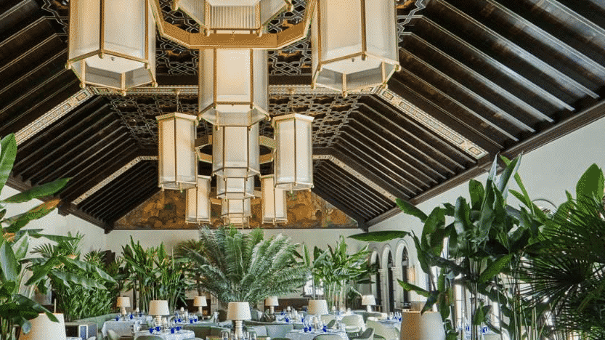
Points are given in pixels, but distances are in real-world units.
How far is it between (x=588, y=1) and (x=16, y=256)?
6.01 m

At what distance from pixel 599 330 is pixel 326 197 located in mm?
19107

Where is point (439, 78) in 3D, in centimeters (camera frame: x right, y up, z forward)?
(208, 139, 967)

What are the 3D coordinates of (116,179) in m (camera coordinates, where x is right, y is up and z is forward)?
(-5.68, -0.29, 18.04)

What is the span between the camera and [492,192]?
5192mm

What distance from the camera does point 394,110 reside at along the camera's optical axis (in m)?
11.8

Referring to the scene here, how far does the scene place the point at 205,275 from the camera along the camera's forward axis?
50.6ft

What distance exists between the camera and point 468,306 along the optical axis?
1024 cm

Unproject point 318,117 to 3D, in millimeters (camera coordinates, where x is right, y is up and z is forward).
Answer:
(333, 1153, 13551)

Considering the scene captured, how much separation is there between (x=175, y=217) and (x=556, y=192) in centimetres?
1523

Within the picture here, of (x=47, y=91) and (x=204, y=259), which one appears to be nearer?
(x=47, y=91)

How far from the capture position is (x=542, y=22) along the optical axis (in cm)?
705

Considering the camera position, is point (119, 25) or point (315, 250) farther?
point (315, 250)

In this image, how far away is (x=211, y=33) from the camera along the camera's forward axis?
124 inches

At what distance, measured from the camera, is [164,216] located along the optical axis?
2153 cm

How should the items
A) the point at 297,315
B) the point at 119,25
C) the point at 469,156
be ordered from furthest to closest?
1. the point at 297,315
2. the point at 469,156
3. the point at 119,25

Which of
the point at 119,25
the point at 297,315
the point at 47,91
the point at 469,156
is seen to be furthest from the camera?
the point at 297,315

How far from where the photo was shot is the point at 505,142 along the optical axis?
10491mm

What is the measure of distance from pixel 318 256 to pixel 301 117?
1080 cm

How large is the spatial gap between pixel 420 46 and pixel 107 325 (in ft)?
27.5

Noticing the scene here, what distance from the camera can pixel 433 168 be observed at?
44.4ft

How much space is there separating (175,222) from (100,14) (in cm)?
1936

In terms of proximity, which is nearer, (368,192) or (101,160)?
(101,160)
